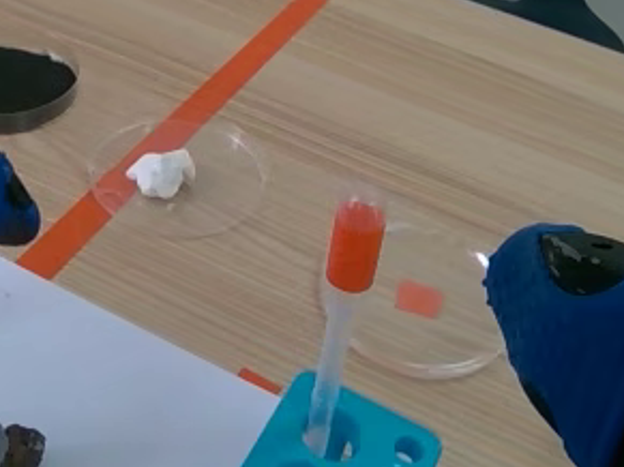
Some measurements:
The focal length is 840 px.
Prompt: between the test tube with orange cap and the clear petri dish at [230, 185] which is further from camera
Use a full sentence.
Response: From the camera's viewpoint, the farther of the test tube with orange cap and the clear petri dish at [230, 185] is the clear petri dish.

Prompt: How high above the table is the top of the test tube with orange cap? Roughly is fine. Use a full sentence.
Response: Measured up from the table, the highest point of the test tube with orange cap is at 6 inches.

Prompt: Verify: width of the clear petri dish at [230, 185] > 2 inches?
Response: Yes.

